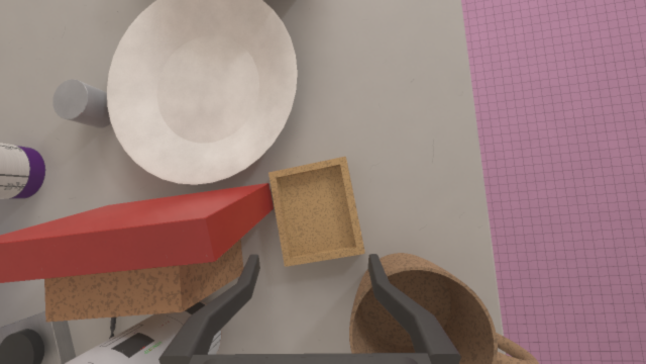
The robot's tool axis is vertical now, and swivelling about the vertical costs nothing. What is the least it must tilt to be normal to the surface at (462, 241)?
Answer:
0 deg
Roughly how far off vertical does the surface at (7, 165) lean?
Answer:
0 deg
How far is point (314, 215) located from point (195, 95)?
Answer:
0.18 metres
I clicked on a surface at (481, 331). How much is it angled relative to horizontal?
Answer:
88 deg
